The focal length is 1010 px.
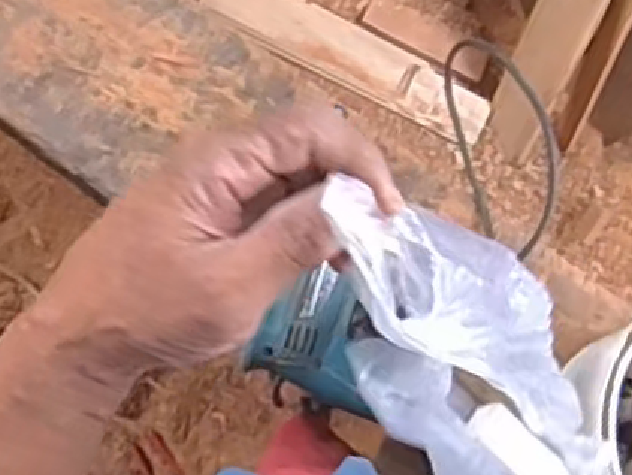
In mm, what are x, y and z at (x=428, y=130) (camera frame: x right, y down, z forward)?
(134, -127, 1194)

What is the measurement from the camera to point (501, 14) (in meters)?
1.22

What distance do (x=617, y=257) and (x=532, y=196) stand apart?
129mm

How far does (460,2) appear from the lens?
122.4 cm

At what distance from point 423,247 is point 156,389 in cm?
105.5

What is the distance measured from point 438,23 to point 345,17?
117 mm

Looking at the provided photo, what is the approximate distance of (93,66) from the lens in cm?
86.5

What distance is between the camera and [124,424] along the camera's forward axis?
138.8 cm

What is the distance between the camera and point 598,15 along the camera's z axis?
3.414ft

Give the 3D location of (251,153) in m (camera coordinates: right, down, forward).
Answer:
(-0.022, -0.029, 0.351)

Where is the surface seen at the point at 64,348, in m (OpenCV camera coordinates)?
(-0.086, 0.038, 0.360)

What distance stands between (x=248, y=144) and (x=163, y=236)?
42 millimetres

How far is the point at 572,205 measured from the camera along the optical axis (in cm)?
126.2

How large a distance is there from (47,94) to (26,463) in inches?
21.04

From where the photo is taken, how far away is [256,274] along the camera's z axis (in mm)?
347

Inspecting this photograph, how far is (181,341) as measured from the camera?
355 mm

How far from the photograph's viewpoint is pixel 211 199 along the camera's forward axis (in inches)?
13.94

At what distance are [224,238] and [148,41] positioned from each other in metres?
0.55

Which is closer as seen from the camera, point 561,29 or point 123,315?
point 123,315
